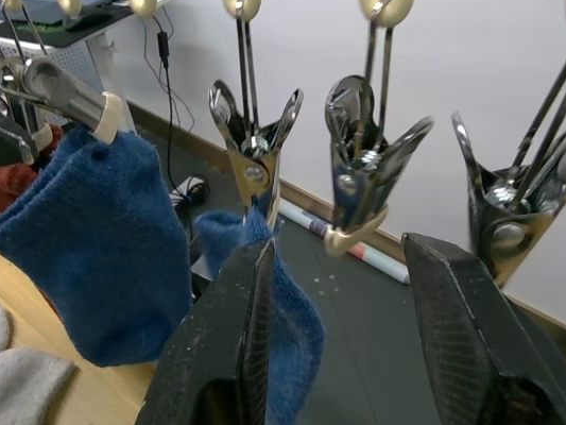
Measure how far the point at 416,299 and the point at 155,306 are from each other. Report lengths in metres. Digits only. 0.21
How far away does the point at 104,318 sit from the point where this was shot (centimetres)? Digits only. 25
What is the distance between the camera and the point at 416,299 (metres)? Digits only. 0.09
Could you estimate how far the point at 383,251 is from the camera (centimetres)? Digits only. 118
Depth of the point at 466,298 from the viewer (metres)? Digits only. 0.07
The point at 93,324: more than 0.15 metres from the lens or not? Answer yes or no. Yes
